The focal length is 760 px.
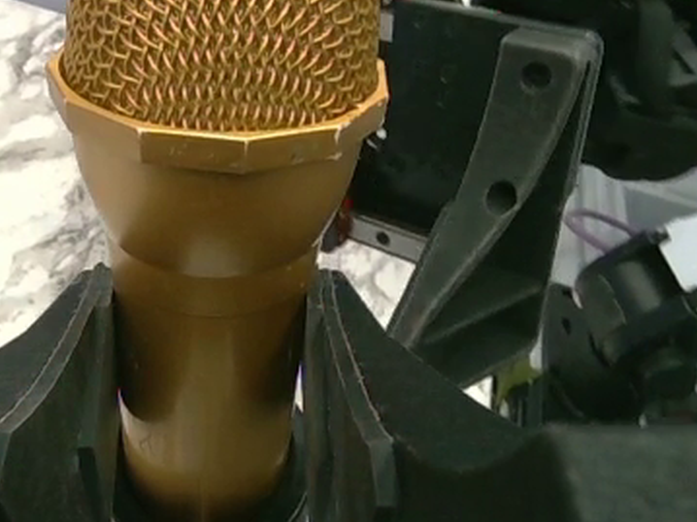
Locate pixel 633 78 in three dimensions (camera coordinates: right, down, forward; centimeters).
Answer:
(10.8, -7.0, 30.0)

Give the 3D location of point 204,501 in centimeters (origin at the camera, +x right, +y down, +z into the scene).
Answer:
(-2.7, 4.4, 14.1)

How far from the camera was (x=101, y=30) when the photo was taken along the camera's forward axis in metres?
0.092

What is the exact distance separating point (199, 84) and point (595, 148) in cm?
25.9

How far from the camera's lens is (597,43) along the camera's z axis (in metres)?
0.204

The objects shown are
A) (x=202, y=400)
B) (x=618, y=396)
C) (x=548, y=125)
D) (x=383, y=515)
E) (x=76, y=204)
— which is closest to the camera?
(x=383, y=515)

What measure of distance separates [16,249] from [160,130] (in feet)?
1.708

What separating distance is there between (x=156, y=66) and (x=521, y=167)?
0.133 m

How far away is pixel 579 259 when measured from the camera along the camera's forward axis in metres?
0.701

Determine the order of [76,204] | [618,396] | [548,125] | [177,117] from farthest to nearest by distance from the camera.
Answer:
[76,204] > [618,396] > [548,125] > [177,117]

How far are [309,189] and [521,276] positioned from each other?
0.146 meters

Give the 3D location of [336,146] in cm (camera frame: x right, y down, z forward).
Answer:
(-0.2, -1.5, 10.1)

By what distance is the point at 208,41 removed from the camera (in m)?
0.090

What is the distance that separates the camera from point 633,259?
512 millimetres

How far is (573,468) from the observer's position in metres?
0.036

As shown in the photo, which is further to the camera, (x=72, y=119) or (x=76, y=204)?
(x=76, y=204)

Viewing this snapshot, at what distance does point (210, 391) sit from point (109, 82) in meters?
0.055

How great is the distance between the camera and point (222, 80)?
92 mm

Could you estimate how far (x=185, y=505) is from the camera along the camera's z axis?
0.141 meters

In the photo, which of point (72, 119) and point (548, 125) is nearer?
point (72, 119)

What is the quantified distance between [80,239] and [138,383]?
1.592 ft

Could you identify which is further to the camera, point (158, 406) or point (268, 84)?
point (158, 406)

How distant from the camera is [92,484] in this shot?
0.338 feet
